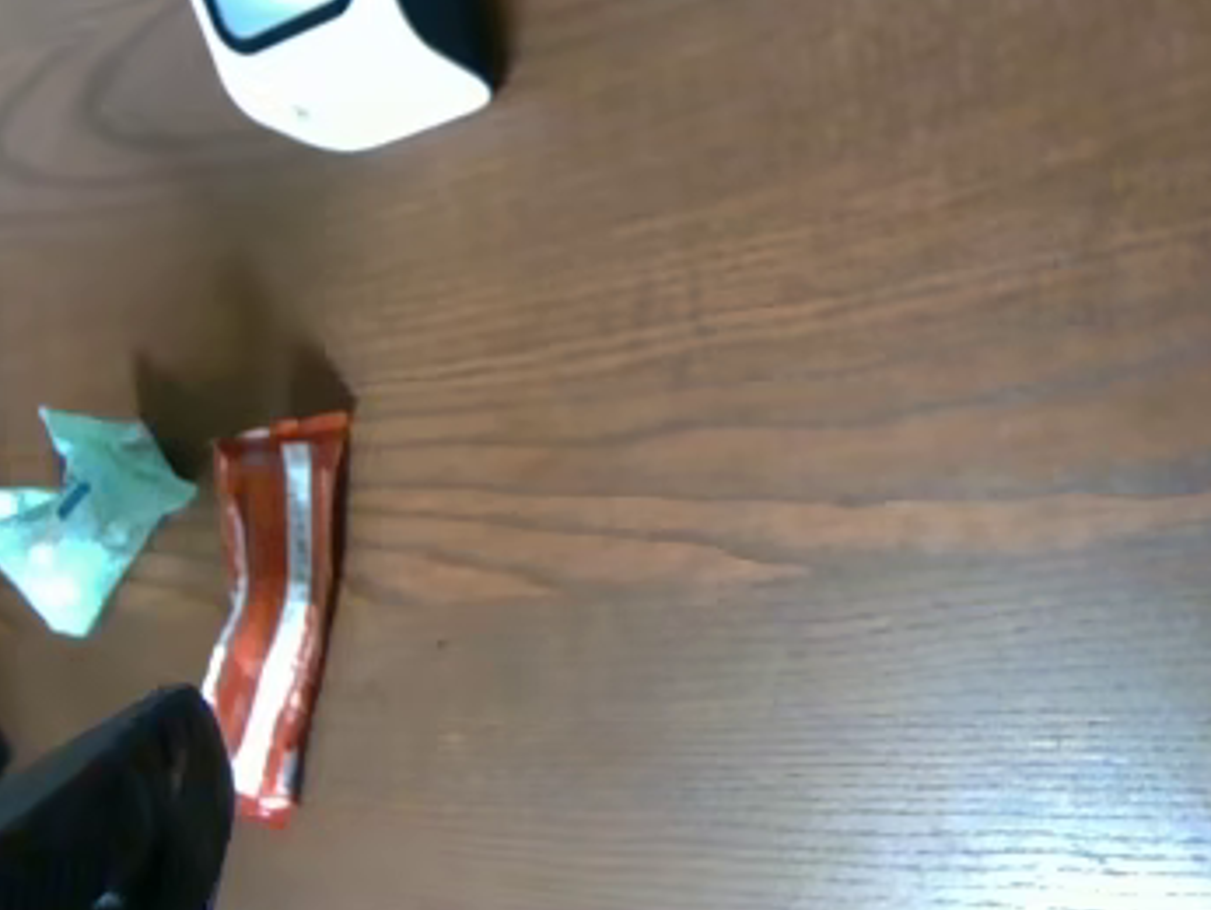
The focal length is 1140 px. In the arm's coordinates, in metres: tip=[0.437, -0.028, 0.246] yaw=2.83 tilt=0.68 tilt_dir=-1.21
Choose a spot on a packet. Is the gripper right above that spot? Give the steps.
Packet: pixel (278, 460)
Going straight down, the gripper lands at: (1169, 529)
Error right in the picture ≈ -0.358 m
Error up in the picture ≈ 0.014 m
Picture right, in the arm's axes = (cos(yaw), sin(yaw)) = (cos(2.83), sin(2.83)) = (-0.952, 0.307)
Picture up, in the arm's axes = (-sin(yaw), cos(yaw)) = (-0.307, -0.952)
Move = error right · picture right + error up · picture up = -0.358 · (-0.952, 0.307) + 0.014 · (-0.307, -0.952) = (0.337, -0.123) m
Target = tip + move = (0.437, -0.028) + (0.337, -0.123) = (0.774, -0.151) m
Distance to move = √(0.337² + (-0.123)²) = 0.359 m
Lined up (within 0.02 m)? 0.359 ≥ 0.02, so no
